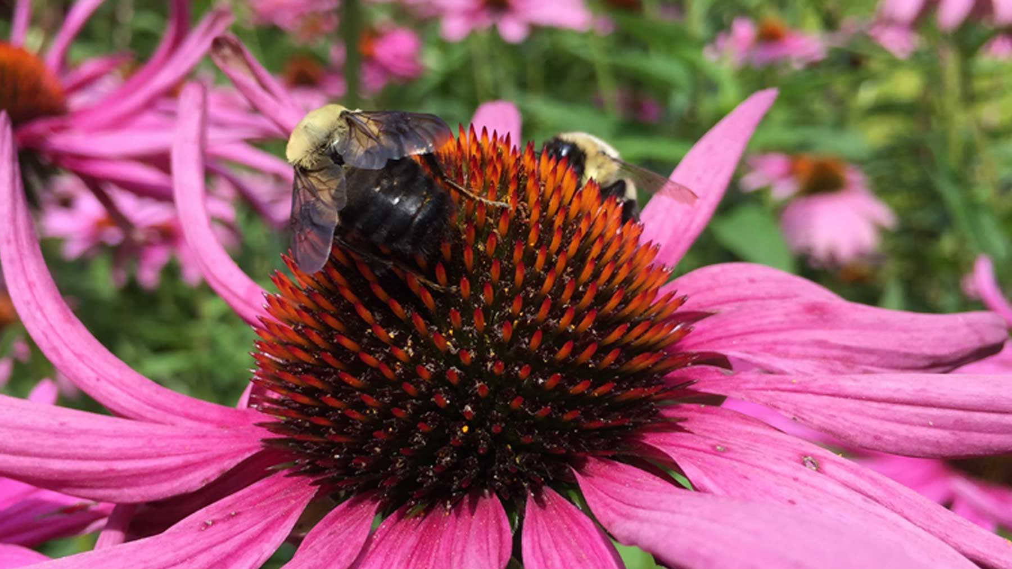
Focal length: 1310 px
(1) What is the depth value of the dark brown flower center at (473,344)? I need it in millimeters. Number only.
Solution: 113
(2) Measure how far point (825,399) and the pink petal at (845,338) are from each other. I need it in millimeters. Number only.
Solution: 11
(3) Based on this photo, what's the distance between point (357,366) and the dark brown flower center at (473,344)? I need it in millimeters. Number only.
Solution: 11
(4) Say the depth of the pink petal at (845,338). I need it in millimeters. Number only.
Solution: 119
